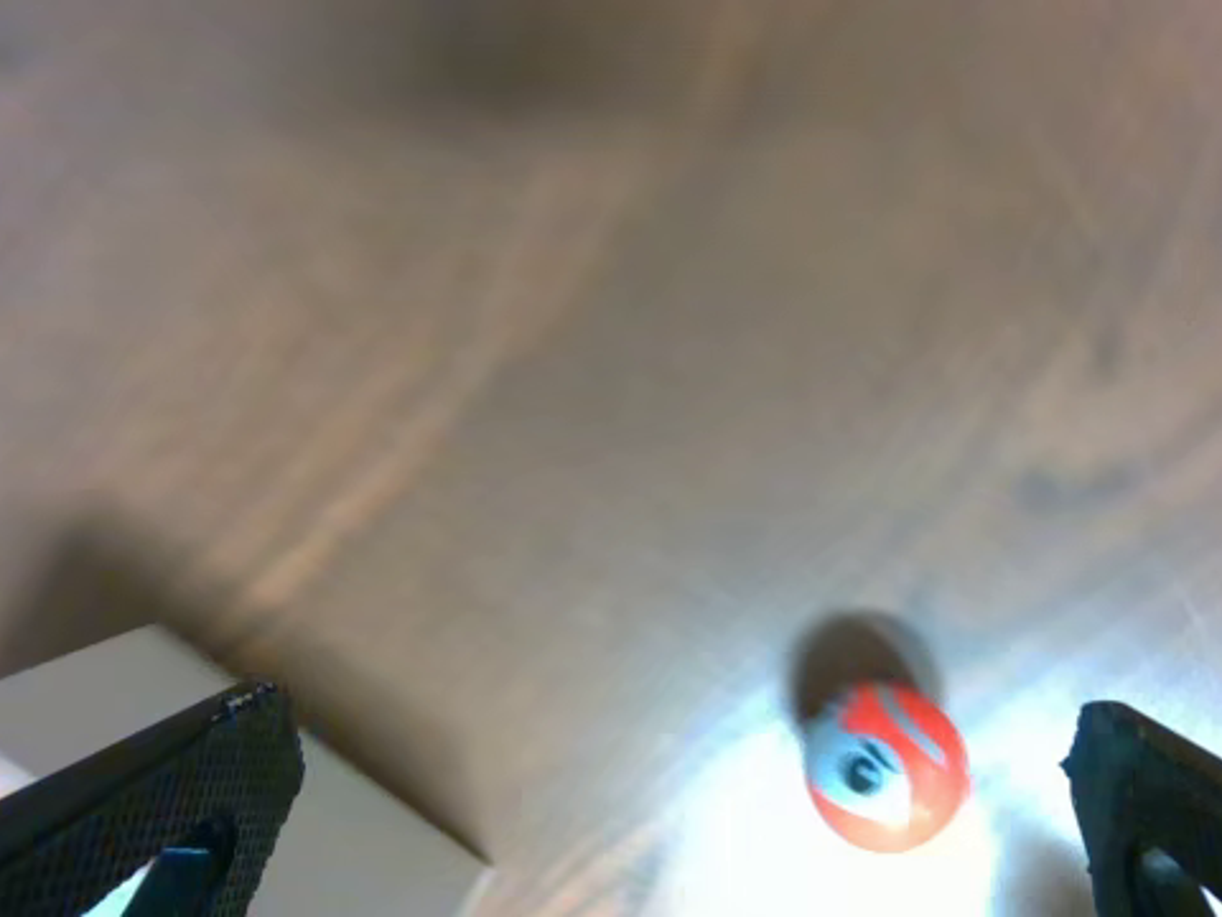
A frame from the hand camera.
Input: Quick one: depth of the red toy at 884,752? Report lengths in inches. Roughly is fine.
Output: approx. 11 in
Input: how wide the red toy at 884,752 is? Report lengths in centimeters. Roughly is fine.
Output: approx. 5 cm
